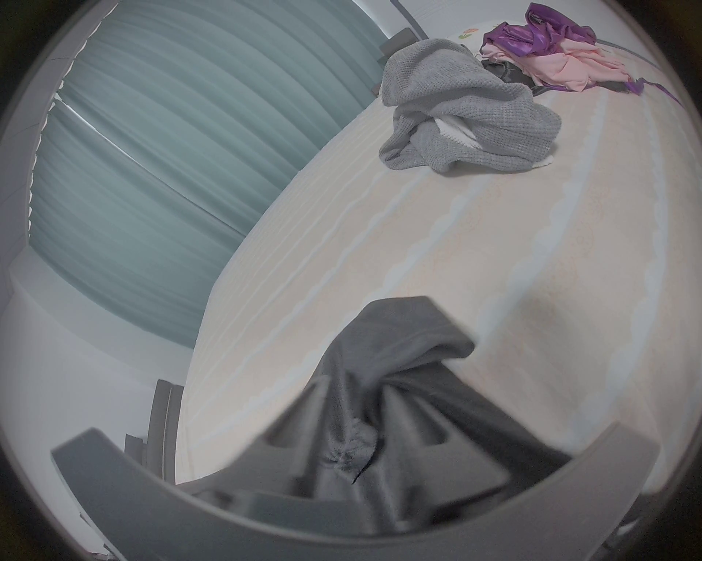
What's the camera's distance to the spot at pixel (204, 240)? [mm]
1161 mm
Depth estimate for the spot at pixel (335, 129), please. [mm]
1008 mm
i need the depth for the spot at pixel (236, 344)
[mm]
322 mm
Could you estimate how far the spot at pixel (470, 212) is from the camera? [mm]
132 mm
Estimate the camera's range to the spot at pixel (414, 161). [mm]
207 mm
